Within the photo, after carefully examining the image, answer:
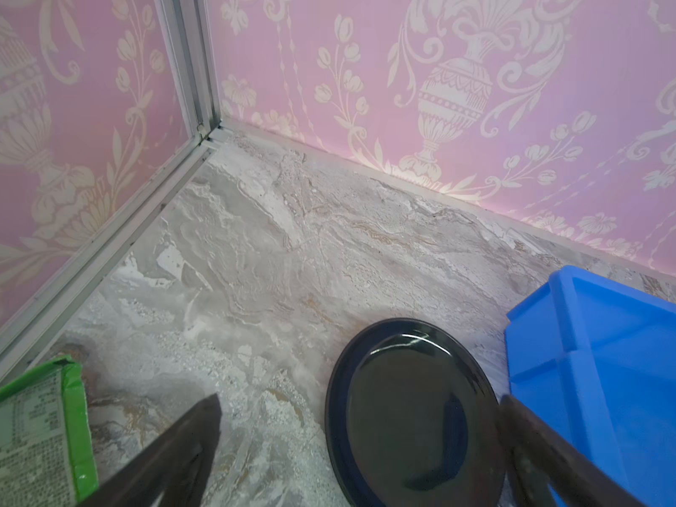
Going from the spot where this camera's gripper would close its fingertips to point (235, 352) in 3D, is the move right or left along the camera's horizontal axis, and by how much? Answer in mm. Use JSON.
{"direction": "left", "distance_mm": 90}

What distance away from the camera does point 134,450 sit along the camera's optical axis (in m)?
0.202

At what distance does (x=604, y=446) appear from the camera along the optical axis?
15.5 cm

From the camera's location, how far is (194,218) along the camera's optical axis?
1.013ft

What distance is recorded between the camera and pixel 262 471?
206 millimetres

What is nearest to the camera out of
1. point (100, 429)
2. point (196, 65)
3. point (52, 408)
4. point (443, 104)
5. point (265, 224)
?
point (52, 408)

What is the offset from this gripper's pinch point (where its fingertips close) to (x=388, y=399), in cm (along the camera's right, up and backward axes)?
(3.8, -6.6, -14.5)

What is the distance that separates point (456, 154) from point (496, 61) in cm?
11.2

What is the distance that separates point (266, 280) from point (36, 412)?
16.1cm

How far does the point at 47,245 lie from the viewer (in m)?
0.286

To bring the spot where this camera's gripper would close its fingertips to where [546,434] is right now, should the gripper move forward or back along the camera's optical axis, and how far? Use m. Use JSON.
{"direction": "back", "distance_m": 0.025}

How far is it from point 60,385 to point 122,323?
0.058 metres

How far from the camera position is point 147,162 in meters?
0.374

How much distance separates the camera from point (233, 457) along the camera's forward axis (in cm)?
20.7

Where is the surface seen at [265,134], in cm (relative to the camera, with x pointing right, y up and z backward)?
(-10.0, 15.7, -40.7)

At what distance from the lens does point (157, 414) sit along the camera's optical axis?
0.214m

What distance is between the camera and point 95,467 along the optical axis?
182mm

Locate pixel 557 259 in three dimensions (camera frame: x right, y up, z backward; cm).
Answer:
(31.0, -0.8, -37.7)

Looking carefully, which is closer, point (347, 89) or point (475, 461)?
point (475, 461)

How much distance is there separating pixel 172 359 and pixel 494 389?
285 millimetres

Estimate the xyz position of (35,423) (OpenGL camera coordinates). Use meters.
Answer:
(-0.173, -0.091, -0.178)

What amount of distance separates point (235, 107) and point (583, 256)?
0.548 metres

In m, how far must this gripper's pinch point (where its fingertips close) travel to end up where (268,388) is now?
0.161

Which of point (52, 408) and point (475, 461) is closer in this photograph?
point (52, 408)

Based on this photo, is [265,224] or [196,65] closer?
[265,224]

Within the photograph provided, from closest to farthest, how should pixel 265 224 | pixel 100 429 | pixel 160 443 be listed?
pixel 160 443, pixel 100 429, pixel 265 224

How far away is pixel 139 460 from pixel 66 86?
317 millimetres
